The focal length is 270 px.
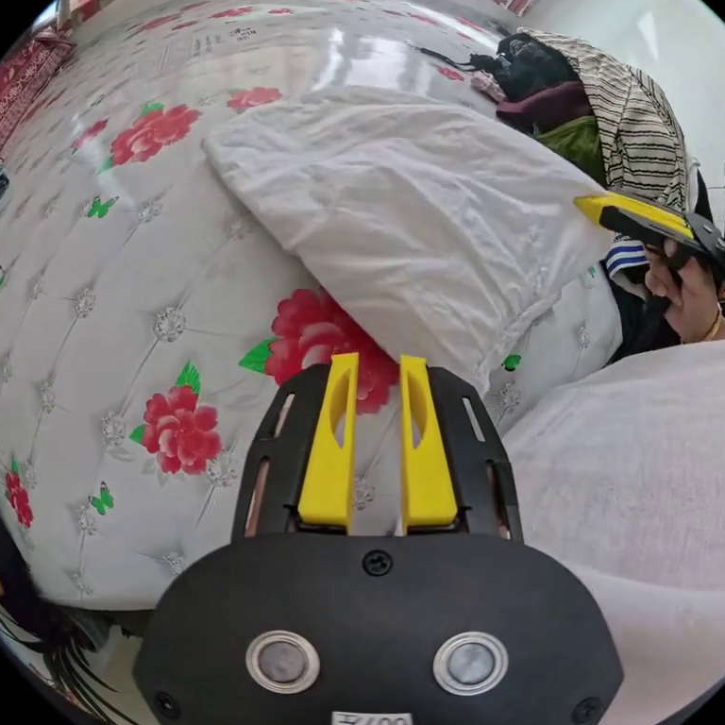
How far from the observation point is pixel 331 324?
27.6cm

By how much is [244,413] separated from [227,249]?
0.178m

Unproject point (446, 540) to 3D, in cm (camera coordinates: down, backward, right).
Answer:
(4.0, -5.0, 1.8)

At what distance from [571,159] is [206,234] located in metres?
0.740

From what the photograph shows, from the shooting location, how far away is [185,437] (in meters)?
0.229

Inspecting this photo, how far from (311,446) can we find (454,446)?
4.4cm

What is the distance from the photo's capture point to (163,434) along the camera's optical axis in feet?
0.734

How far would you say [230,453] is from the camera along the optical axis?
0.777ft

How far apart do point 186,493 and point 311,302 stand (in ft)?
0.778

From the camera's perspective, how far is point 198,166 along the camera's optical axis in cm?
26.4

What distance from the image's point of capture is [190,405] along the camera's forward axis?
23.5 centimetres

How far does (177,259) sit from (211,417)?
17.8 centimetres

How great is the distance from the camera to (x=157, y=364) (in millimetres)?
231

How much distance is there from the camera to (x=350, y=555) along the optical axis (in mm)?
48

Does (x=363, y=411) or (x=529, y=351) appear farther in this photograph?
(x=529, y=351)

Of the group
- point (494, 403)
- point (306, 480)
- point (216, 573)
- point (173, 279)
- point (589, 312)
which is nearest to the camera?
point (216, 573)

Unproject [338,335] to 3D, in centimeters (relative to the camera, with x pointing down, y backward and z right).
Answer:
(-2.8, -27.7, -2.5)

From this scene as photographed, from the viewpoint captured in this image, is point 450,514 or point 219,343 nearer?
point 450,514

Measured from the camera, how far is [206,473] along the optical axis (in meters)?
0.227

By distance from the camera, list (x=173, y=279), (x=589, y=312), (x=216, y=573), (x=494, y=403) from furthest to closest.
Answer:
(x=589, y=312), (x=494, y=403), (x=173, y=279), (x=216, y=573)

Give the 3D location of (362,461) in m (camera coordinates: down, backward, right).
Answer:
(0.104, -0.272, -0.001)

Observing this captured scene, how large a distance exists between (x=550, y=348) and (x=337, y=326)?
32.8 cm

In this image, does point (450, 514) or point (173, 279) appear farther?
point (173, 279)
